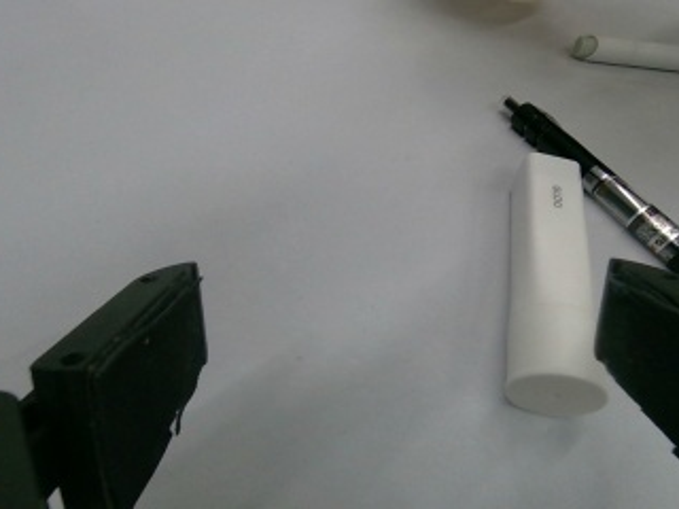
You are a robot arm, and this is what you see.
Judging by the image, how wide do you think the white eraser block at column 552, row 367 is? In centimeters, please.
About 2.2 cm across.
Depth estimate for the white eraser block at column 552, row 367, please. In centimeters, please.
Close to 11.4 cm.
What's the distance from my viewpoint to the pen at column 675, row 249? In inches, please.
Estimated at 6.4 in.
